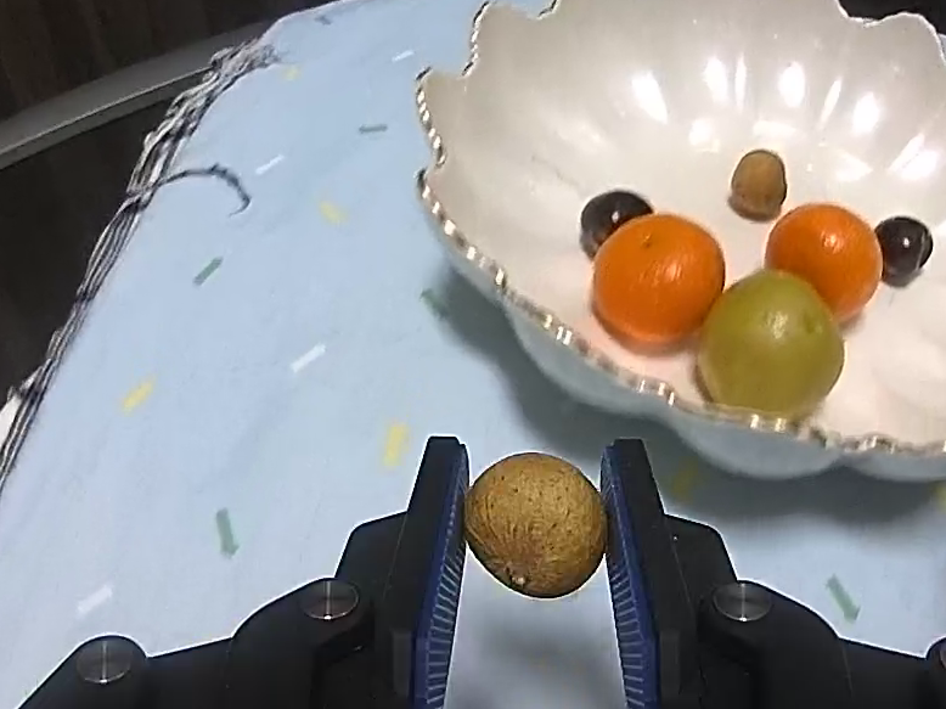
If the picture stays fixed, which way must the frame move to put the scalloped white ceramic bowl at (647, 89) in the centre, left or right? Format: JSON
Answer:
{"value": "right"}
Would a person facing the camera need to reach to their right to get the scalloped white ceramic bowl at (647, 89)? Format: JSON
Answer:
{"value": "no"}
